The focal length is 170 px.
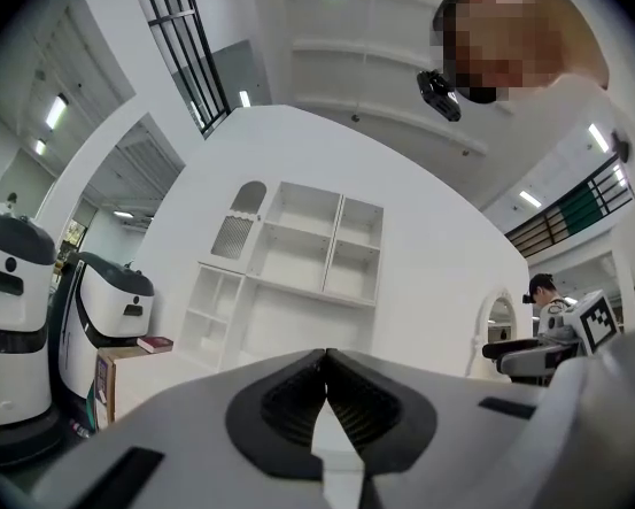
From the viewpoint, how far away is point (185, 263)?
120.2 centimetres

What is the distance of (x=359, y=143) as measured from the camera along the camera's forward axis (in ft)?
5.513

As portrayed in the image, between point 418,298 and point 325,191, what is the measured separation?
0.963m

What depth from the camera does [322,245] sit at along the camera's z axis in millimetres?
1071

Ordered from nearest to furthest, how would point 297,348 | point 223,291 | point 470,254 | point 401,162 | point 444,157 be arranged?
point 297,348 < point 223,291 < point 470,254 < point 401,162 < point 444,157

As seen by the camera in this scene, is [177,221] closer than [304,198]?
No

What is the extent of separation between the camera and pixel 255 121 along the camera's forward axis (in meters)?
1.913

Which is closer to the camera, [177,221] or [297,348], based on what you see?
[297,348]

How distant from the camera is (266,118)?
191.9 centimetres

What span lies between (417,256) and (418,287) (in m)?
0.240

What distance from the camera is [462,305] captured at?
1059mm

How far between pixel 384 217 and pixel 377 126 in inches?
184.70

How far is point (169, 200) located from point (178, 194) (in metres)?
0.121

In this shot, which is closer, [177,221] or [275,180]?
[275,180]

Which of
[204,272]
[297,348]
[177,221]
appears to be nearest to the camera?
[204,272]

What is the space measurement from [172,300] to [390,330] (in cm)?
161.0

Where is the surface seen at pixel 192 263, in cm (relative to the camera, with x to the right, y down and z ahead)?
(-98.2, 6.1, 120.0)

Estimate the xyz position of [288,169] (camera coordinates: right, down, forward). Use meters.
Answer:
(-0.266, -0.787, 1.519)

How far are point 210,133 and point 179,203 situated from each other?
1.248 meters

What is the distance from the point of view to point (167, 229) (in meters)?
1.335

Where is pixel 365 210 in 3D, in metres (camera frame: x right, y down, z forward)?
(0.322, -0.296, 1.130)

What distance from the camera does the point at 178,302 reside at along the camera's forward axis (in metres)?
1.090

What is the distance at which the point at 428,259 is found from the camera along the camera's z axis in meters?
1.194
